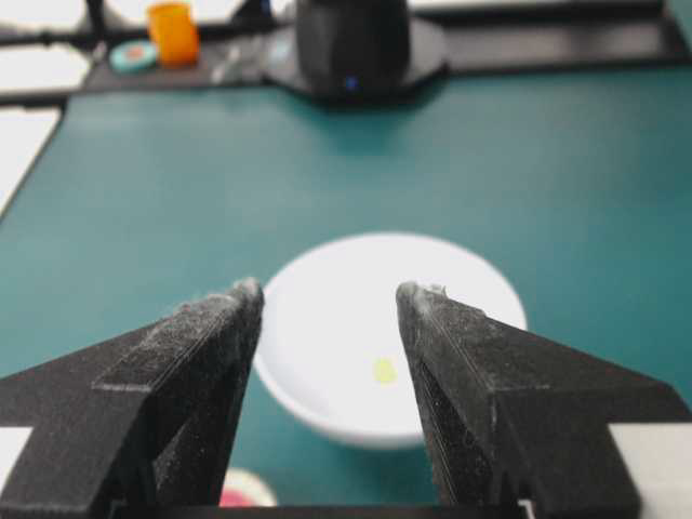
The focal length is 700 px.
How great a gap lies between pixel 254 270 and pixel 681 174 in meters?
0.37

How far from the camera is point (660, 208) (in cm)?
55.8

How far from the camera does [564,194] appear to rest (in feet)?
1.91

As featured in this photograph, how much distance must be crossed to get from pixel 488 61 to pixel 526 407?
2.459 ft

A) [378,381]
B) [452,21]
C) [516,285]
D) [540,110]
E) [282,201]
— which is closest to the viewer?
[378,381]

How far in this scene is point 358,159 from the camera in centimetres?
64.6

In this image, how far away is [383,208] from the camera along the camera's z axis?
0.59 m

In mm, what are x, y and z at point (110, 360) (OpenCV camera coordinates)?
(-34, 13, 102)

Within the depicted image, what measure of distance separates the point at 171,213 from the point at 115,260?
68mm

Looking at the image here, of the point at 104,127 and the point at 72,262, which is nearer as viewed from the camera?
the point at 72,262

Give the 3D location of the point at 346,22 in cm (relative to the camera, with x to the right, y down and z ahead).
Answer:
(0.5, -24.7, 70.1)

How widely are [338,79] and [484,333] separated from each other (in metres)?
0.65

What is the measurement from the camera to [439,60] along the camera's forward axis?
0.76 m

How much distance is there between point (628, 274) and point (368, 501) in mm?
257

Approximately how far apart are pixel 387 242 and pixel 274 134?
0.28 metres

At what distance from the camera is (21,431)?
83mm

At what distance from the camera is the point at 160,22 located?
2.691 ft

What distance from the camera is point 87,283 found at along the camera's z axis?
538mm

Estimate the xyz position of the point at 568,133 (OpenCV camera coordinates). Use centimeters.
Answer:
(21.1, -12.7, 65.5)

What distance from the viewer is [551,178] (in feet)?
1.97

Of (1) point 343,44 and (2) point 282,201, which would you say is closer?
(2) point 282,201

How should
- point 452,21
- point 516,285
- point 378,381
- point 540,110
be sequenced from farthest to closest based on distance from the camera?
point 452,21 > point 540,110 > point 516,285 > point 378,381

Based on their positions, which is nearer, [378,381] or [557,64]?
[378,381]
